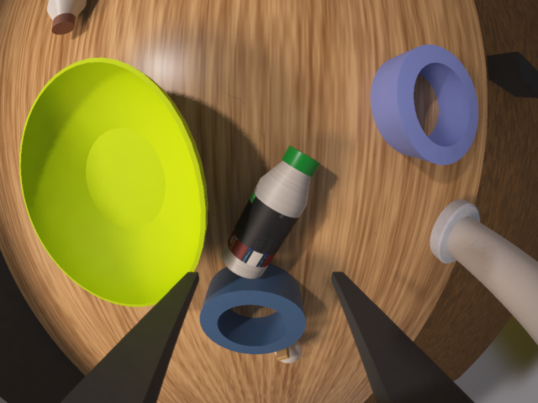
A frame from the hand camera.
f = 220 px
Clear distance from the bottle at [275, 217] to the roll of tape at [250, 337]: 0.6 centimeters
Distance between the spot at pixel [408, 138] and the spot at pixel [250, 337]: 27.0 centimeters
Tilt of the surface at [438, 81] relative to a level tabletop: 90°
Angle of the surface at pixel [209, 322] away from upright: 90°
